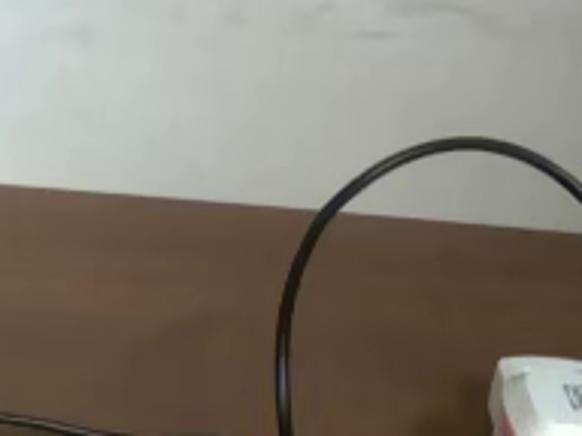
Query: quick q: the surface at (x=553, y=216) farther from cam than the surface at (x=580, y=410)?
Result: yes
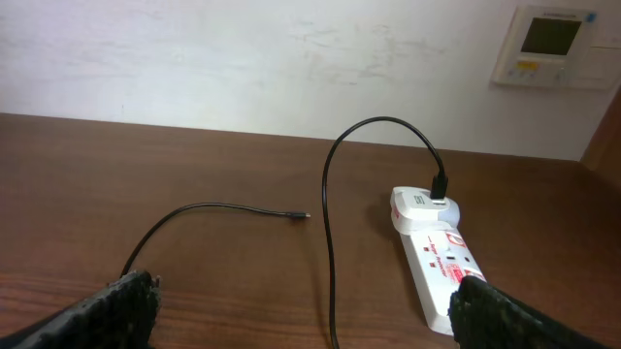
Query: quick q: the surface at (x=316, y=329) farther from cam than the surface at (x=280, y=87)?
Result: no
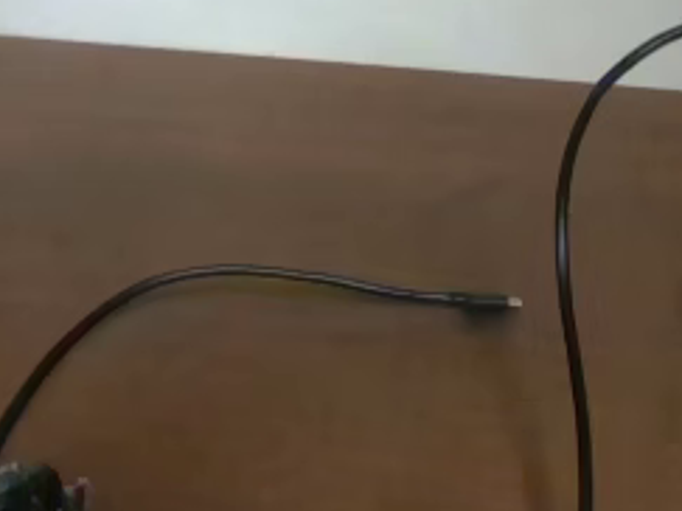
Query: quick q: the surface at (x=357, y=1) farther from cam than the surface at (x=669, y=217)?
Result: yes
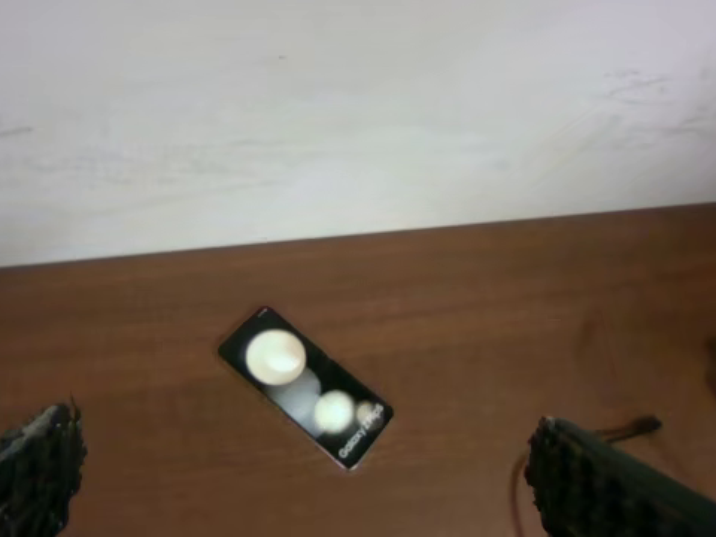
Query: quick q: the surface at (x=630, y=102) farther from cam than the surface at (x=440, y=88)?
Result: yes
